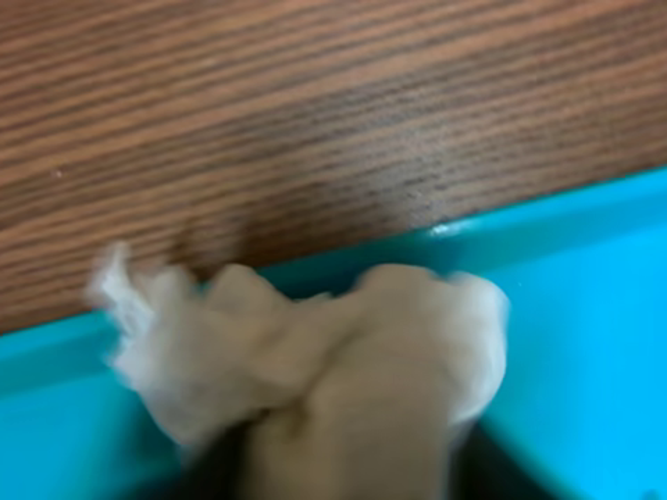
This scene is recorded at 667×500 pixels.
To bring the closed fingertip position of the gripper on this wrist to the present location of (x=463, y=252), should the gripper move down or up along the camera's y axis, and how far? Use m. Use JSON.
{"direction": "up", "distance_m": 0.034}

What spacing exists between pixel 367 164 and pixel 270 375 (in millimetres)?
58

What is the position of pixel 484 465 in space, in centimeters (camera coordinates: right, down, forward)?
(2.1, 3.0, 6.1)

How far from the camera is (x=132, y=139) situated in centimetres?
11.6

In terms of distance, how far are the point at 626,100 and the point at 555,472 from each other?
0.10 m

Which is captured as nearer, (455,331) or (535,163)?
(455,331)

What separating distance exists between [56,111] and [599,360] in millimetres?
149

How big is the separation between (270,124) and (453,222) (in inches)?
2.05

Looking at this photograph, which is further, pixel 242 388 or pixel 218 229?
pixel 218 229

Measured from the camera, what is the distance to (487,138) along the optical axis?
0.11 m

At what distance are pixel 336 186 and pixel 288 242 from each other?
1.8 centimetres

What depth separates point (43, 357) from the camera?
10.4 centimetres

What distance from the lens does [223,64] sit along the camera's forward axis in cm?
11.5

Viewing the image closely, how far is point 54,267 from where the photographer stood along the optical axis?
117 millimetres

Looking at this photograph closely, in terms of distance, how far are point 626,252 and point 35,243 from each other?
14.7cm

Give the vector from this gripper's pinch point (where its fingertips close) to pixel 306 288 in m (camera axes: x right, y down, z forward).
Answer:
(-0.011, -0.025, 0.014)

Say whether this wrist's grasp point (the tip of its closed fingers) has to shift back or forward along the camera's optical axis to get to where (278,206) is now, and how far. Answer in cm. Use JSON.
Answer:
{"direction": "forward", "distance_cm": 1.9}

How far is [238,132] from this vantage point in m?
0.12

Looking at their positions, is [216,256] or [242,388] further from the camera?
[216,256]

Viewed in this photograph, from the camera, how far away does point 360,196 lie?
113 mm

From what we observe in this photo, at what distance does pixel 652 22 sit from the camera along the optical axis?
0.11 metres

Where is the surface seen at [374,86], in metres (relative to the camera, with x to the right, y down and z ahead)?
(0.010, -0.041, 0.113)

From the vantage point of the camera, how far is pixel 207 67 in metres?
0.12

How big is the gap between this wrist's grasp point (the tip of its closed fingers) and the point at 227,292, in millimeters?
37

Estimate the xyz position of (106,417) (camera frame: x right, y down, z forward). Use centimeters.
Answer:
(-5.5, 4.1, 11.2)
